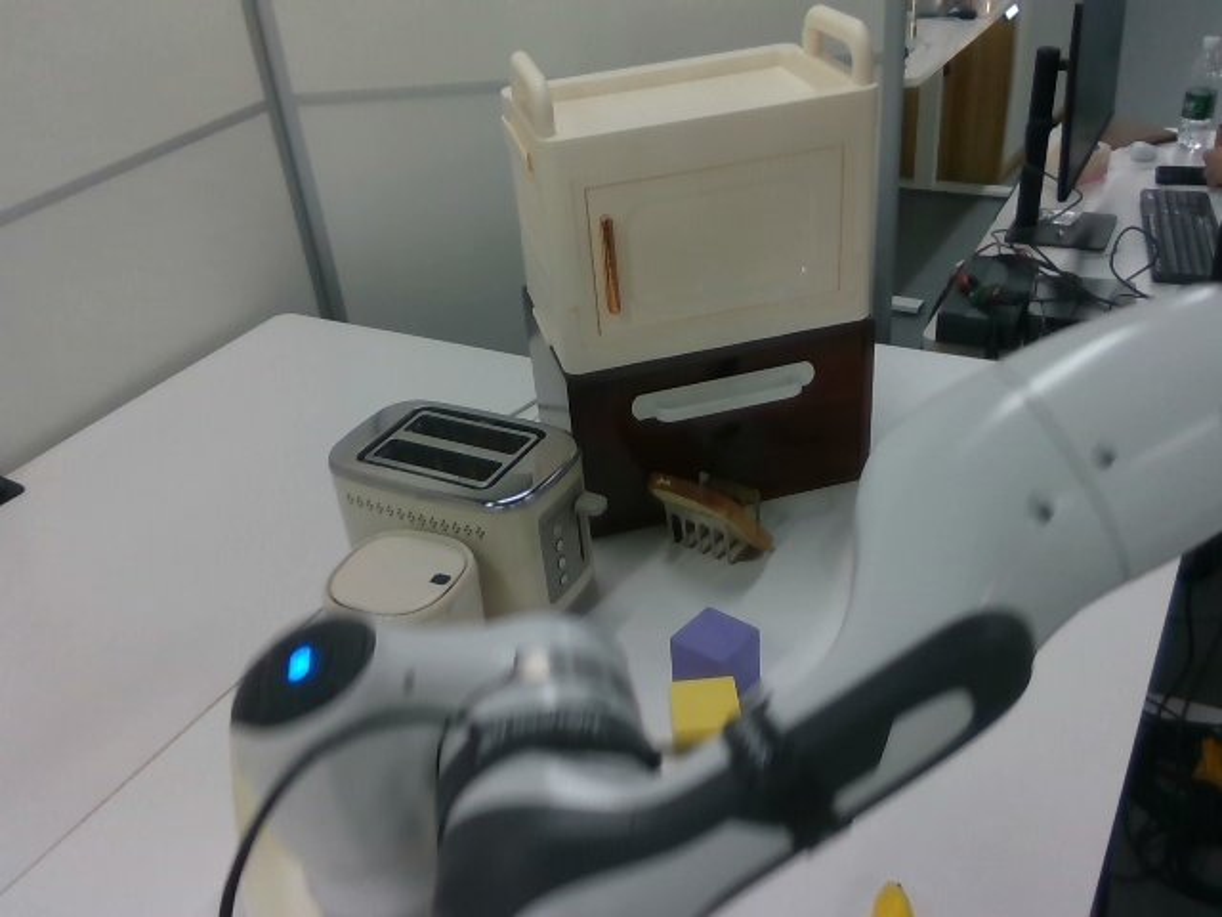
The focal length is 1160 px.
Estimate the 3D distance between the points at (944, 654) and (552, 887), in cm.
16.7
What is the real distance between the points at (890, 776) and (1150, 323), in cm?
20.7
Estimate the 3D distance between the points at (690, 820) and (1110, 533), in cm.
19.9
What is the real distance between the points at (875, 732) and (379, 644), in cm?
20.7
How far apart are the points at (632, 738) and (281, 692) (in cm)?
14.8
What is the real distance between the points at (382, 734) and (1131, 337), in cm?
34.5
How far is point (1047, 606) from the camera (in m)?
0.46
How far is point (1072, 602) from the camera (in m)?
0.47
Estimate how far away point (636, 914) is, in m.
0.43
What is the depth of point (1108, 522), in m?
0.46
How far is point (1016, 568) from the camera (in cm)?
44.8
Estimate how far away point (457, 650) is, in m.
0.51
